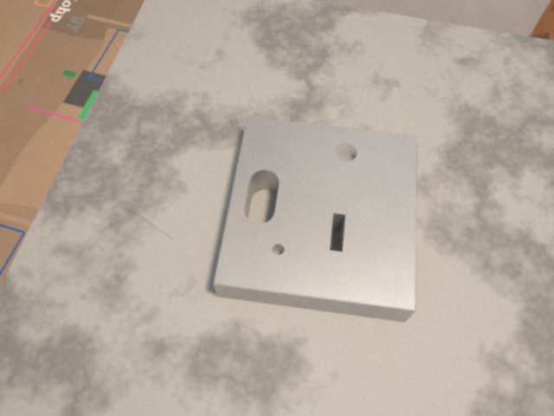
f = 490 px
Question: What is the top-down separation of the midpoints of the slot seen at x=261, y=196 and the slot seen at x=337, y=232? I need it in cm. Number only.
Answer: 4.3

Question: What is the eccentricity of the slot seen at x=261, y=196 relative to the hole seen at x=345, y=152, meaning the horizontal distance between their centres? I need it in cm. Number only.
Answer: 5.3

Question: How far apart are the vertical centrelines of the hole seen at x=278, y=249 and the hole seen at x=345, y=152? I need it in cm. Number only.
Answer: 6.7

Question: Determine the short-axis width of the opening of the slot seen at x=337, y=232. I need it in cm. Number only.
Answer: 0.6

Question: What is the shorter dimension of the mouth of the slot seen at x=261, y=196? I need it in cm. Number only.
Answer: 1.6

